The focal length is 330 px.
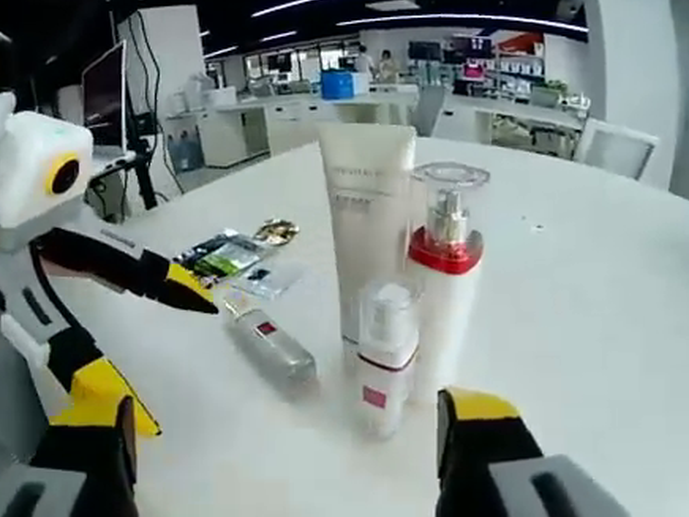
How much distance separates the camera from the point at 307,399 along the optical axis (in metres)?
0.238

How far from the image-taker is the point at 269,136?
308.1 cm

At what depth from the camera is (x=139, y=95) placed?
136.61 inches

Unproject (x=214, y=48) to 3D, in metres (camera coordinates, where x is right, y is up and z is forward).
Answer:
(-2.106, 3.681, 4.606)

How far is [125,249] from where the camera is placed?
0.604 ft

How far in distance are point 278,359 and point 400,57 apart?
5929 millimetres

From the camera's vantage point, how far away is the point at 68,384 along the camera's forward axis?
4.24 inches

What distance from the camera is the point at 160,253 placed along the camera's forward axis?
0.450m

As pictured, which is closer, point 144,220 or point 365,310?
point 365,310

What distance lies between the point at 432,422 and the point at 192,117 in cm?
429.6

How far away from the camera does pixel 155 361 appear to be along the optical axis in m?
0.265

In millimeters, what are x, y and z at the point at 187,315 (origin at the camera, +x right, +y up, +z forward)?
(-167, -63, 325)

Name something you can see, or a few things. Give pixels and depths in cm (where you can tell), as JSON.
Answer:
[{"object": "red collar", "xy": [448, 260], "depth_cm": 16.8}, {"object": "tall white tube", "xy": [367, 237], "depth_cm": 20.0}, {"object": "slim clear bottle", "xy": [271, 342]}, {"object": "small white pump bottle", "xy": [384, 362], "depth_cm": 16.4}]

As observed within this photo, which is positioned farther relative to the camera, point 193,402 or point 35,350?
point 193,402

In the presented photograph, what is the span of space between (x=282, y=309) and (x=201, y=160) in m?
4.043

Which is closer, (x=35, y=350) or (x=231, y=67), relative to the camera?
(x=35, y=350)

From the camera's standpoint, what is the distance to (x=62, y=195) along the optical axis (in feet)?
0.430

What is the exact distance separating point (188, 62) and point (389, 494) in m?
5.078
